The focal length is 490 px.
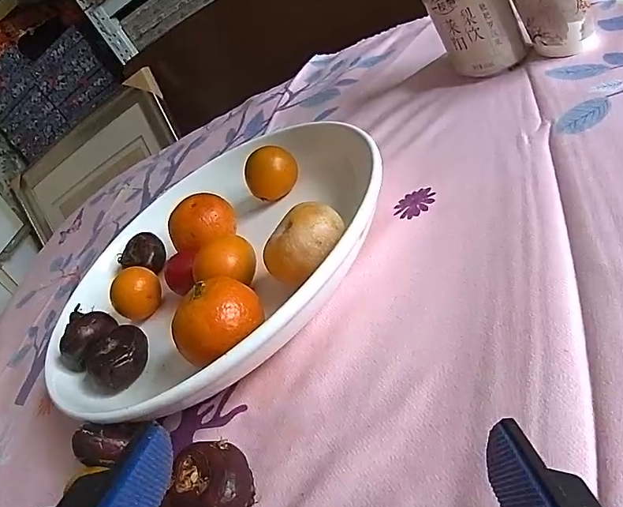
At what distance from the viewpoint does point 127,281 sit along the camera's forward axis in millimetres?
303

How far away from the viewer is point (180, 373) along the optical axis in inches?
9.81

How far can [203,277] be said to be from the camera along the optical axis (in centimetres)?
26.2

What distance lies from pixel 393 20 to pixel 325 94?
691mm

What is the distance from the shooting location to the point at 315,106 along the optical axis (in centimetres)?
46.7

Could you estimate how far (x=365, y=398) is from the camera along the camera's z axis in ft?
0.618

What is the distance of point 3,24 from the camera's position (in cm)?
125.2

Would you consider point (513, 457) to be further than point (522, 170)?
No

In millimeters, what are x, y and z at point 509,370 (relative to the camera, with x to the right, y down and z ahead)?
(71, 41, 160)

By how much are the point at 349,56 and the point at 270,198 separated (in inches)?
11.49

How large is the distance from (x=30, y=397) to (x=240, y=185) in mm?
253

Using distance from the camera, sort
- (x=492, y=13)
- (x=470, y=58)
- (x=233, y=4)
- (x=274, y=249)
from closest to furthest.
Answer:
(x=274, y=249), (x=492, y=13), (x=470, y=58), (x=233, y=4)

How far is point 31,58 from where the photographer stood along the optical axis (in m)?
1.303

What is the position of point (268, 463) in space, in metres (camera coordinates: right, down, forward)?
(-0.018, 0.086, 0.188)

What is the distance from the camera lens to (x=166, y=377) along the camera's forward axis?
9.89 inches

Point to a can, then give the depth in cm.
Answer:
[470,21], 31.7 cm

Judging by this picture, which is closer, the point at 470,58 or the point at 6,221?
the point at 470,58

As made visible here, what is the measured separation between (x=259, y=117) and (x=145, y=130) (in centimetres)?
81.9
